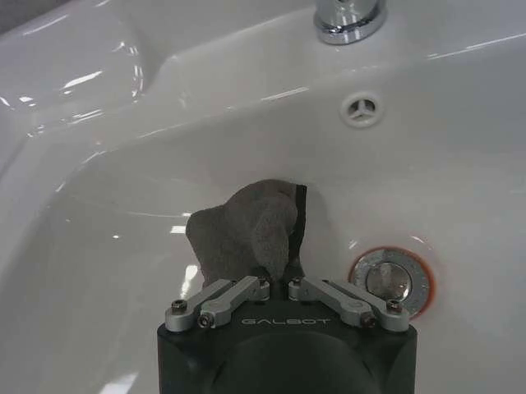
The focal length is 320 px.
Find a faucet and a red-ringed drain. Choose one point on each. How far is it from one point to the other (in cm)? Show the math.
Faucet: at (349, 16), depth ≈ 20.8 cm
Red-ringed drain: at (390, 279), depth ≈ 25.7 cm
Gap across the image ≈ 19.2 cm
Depth gap = 25.7 - 20.8 = 4.9 cm
Distance = √(gap across the image² + depth gap²) = √(19.2² + 4.9²) = 19.8 cm
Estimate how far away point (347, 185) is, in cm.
26.3
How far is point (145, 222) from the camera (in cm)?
31.4
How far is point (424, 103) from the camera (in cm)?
21.0
